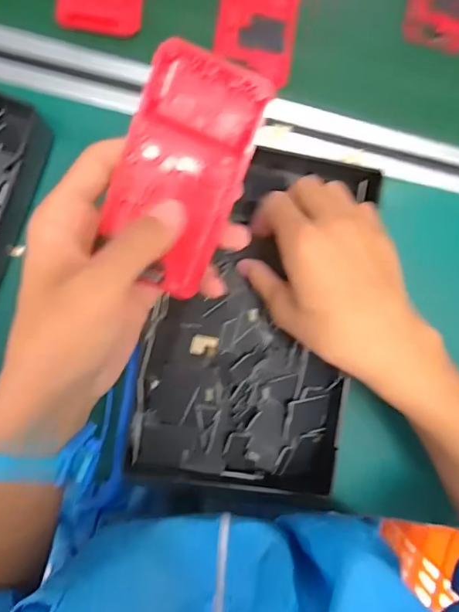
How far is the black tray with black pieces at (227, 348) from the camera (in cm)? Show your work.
Endpoints: (280, 149), (225, 487)
True size ≈ 27.7 cm
Apparent size = √((280 - 225)² + (487 - 149)²) = 342 px
Focal length ≈ 490 px
Distance from the camera = focal length · true size / apparent size = 490 · 27.7 / 342 = 39.7 cm
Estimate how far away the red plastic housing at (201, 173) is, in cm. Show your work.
Endpoints: (240, 66), (162, 289)
True size ≈ 12.5 cm
Apparent size = √((240 - 162)² + (289 - 66)²) = 236 px
Distance from the camera = focal length · true size / apparent size = 490 · 12.5 / 236 = 26.0 cm
